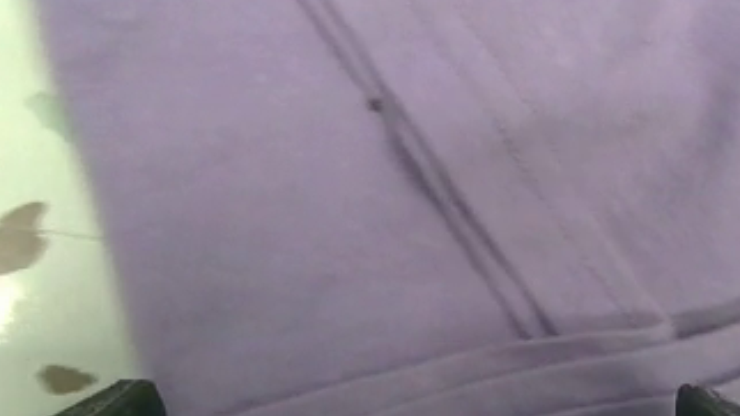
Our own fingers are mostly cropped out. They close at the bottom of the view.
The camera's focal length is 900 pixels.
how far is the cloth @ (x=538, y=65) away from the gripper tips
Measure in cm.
7.3 cm
